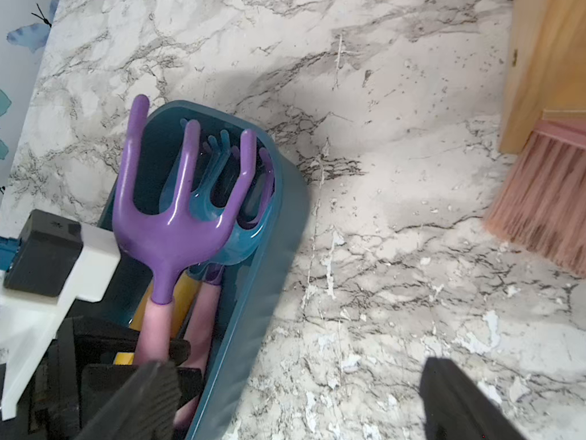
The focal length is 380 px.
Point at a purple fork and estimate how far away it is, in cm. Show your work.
Pixel: (167, 239)
Opposite edges: (112, 223), (222, 245)
Size in pixels = √((222 − 112)² + (245 − 223)²) = 112 px
Real size ≈ 6.6 cm
Distance = focal length × real size ÷ size in pixels = 380 × 6.6 ÷ 112 = 22.4 cm
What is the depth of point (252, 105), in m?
0.36
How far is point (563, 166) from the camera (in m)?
0.22
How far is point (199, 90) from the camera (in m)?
0.40
